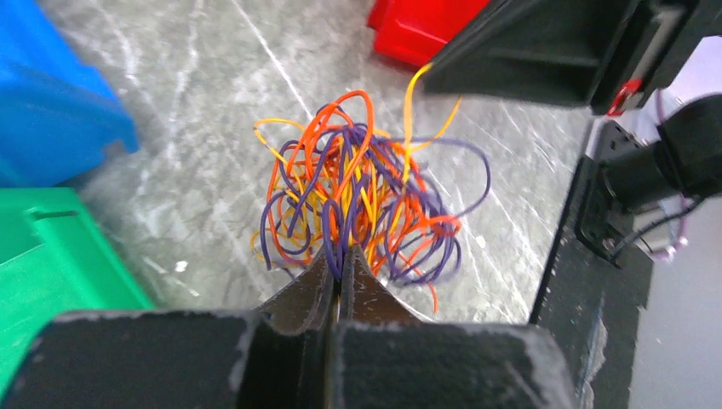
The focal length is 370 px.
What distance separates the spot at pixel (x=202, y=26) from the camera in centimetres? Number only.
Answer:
29.3
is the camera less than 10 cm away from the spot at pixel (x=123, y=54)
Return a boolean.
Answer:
False
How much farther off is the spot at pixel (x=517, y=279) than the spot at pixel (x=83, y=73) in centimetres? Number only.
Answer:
14.2
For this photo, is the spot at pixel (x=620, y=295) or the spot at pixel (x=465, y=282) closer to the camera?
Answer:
spot at pixel (x=465, y=282)
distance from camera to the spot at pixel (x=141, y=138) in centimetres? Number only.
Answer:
24.7
